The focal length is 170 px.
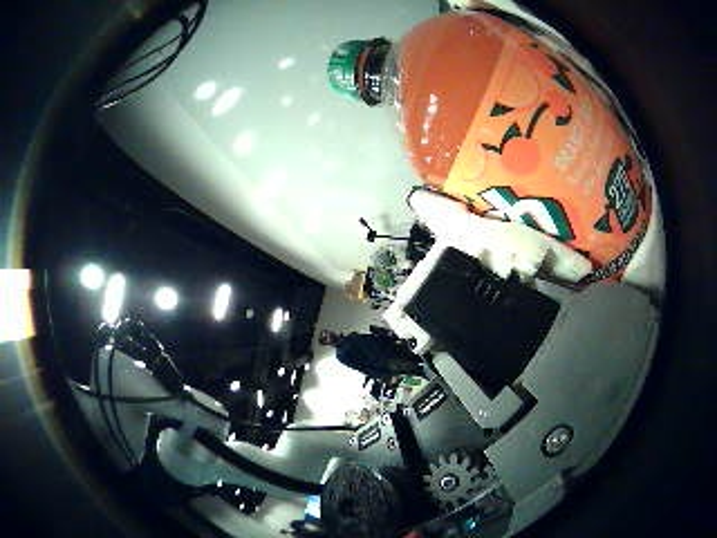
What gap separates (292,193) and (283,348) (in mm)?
5413

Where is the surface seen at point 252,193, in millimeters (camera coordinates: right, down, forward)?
(-1023, -705, 1447)

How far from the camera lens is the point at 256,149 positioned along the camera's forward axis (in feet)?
2.861

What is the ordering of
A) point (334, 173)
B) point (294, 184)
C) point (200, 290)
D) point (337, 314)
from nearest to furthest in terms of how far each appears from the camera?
point (334, 173) < point (294, 184) < point (200, 290) < point (337, 314)

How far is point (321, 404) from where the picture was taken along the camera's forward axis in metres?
5.586

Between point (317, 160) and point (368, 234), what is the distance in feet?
2.263

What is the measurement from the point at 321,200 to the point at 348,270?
2074 millimetres

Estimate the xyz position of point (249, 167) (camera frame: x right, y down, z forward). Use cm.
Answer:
(-81.3, -75.5, 106.1)

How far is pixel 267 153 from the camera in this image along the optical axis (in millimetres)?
907

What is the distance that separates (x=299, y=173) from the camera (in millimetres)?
1056

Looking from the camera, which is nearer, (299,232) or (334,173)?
(334,173)

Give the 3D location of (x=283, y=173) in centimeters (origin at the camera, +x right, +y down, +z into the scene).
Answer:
(-52.3, -66.3, 108.7)

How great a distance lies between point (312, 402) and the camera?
5.718 metres

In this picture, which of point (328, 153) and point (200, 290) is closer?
point (328, 153)

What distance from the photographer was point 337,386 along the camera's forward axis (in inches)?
224.55

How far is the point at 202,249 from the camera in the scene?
106.50 inches

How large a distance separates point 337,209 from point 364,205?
26.7cm

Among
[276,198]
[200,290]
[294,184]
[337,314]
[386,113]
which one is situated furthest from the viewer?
[337,314]

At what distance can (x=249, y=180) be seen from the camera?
48.37 inches

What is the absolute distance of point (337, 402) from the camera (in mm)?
5456

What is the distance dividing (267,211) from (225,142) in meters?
0.974

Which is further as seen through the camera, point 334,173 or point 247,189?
point 247,189

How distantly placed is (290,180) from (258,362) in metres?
4.927
